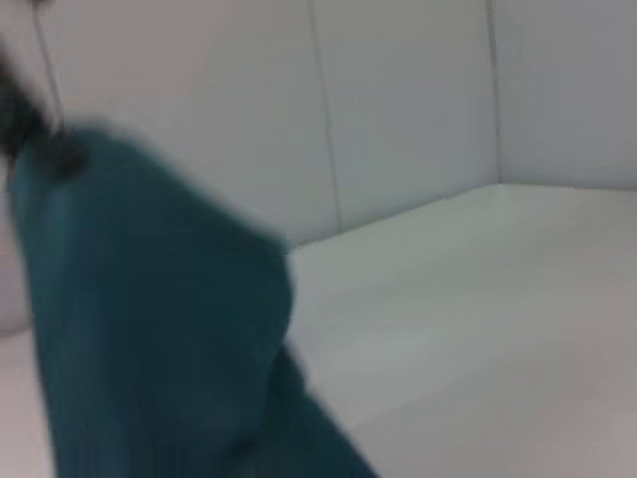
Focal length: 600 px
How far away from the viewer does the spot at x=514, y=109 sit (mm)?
1133

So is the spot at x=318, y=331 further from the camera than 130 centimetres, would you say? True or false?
false

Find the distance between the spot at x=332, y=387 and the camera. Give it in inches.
19.4

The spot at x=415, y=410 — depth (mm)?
445

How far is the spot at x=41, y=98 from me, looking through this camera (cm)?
70.6

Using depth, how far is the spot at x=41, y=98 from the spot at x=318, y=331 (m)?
0.424

